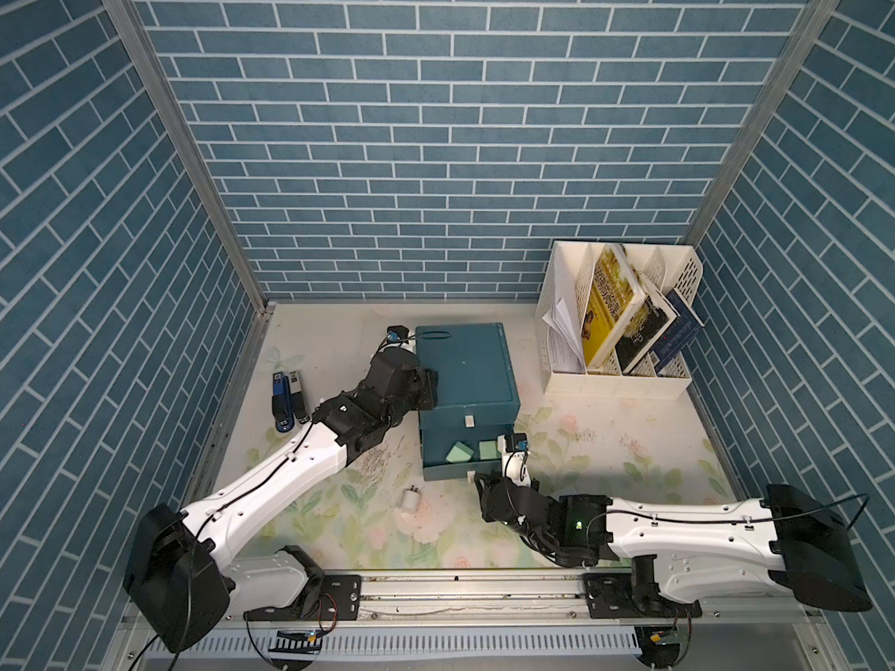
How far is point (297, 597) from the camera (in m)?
0.63
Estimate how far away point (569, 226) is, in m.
1.08
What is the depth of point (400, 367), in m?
0.58
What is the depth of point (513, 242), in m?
1.11
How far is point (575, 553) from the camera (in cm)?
55.4
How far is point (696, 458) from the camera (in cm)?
93.9
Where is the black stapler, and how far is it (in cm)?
(295, 386), 101.5 cm
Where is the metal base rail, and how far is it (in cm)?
(384, 597), 76.7 cm
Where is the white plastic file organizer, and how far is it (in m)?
(614, 319), 0.944 m
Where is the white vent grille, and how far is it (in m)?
(264, 639), 0.716 m
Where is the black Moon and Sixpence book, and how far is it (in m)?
(654, 315), 0.946 m
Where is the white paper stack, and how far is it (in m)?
(565, 342), 0.876 m
